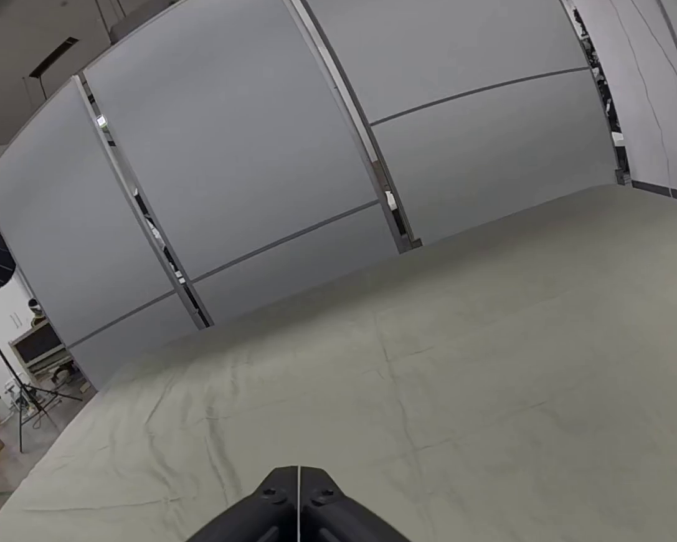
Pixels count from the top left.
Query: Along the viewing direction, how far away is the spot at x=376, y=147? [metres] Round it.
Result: 1.4
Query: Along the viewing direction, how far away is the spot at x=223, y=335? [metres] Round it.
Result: 1.1
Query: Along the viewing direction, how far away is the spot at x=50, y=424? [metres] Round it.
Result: 2.3
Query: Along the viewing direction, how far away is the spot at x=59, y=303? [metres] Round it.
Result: 1.6
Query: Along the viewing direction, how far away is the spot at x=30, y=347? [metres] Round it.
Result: 2.9
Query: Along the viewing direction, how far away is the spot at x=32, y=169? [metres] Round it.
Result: 1.4
